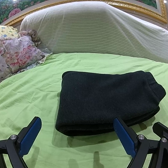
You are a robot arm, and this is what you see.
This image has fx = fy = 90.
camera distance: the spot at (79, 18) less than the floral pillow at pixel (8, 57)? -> no
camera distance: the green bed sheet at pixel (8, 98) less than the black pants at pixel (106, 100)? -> no
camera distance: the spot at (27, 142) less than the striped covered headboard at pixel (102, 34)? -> yes
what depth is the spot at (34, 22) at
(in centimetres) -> 51.1 centimetres or so.
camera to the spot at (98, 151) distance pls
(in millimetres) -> Its depth is about 141 millimetres.
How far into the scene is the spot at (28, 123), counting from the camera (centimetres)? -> The camera is 18.5 centimetres from the spot at (28, 123).
